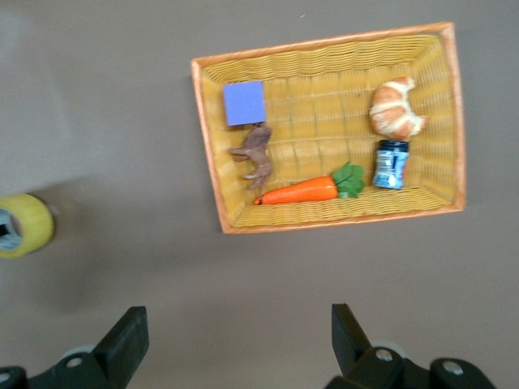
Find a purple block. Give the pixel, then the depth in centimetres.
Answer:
[244, 102], 47.8 cm
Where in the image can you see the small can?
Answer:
[391, 164]
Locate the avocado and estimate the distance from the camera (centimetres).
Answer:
no avocado visible
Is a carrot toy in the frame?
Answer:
yes
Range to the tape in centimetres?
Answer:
53.9
